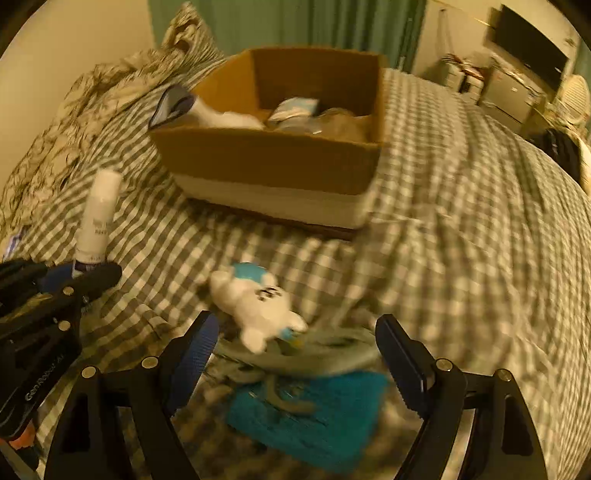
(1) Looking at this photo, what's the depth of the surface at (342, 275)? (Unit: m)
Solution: I'd say 0.185 m.
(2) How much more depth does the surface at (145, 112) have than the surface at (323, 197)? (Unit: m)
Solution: Around 0.148 m, I think.
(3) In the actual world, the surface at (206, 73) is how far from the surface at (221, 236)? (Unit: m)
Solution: Best guess: 0.452 m.
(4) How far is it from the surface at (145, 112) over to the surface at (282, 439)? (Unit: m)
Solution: Around 0.479 m, point to point.
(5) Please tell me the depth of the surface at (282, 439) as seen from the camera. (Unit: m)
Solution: Estimated at 0.098 m.
